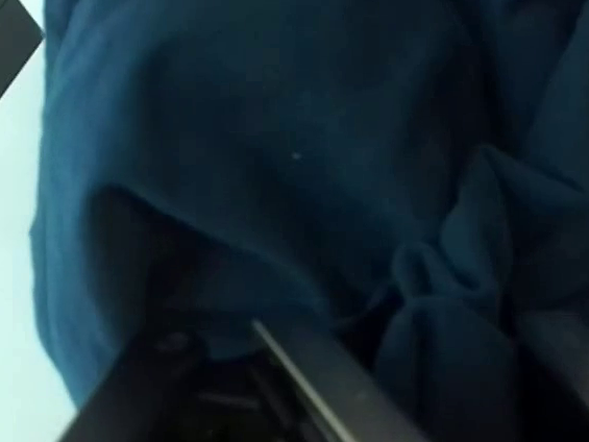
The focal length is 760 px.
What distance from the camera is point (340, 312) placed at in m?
0.137

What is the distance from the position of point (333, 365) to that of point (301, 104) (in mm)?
49

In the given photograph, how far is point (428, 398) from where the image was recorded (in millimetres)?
119

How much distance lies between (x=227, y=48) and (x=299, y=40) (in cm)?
1.3

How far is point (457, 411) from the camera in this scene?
4.64 inches

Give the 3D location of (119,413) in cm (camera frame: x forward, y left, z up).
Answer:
(10.6, 2.4, -2.6)

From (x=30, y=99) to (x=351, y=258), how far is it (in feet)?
4.734

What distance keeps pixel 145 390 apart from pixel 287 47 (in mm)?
64

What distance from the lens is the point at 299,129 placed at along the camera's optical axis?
0.448ft

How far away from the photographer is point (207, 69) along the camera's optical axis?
0.444 ft

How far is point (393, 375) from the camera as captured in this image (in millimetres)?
121

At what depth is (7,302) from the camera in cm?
128.8

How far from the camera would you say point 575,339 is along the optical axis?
0.123 metres

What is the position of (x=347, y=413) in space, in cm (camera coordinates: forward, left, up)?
(10.0, -0.7, -2.5)

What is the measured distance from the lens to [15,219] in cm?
136.1

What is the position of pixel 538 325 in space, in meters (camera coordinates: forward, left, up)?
(0.128, -0.041, -0.017)
